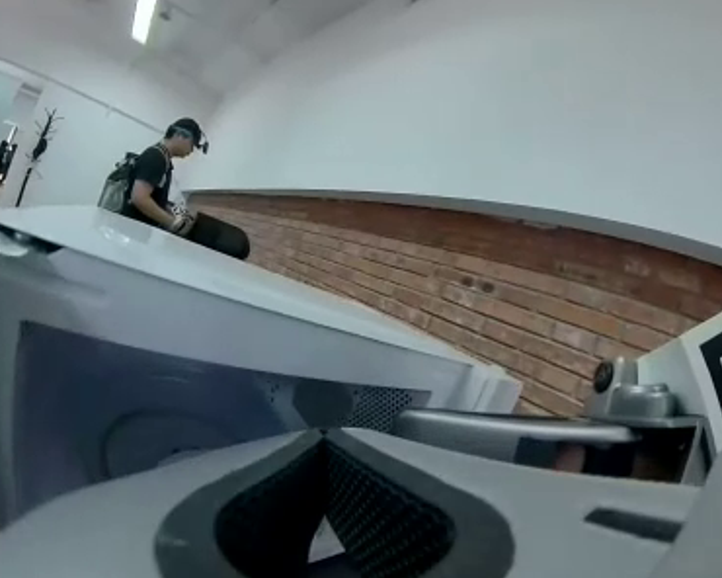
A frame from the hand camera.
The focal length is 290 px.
Operator: Say the depth of the spot at pixel (338, 53). Use a full sentence.
Robot: By my estimate, the spot at pixel (338, 53) is 174.6 centimeters from the camera.
Operator: Checking: how far is the spot at pixel (539, 387) from my camera right now? Use a full sentence.
Robot: The camera is separated from the spot at pixel (539, 387) by 75.2 centimeters.
Operator: Estimate the distance between the camera and the spot at pixel (283, 448). Use a full sentence.
Robot: The spot at pixel (283, 448) has a depth from the camera of 9.0 centimeters.
Operator: Quick one: depth of the spot at pixel (564, 184)? Use a full sentence.
Robot: The spot at pixel (564, 184) is at a depth of 72.0 centimeters.
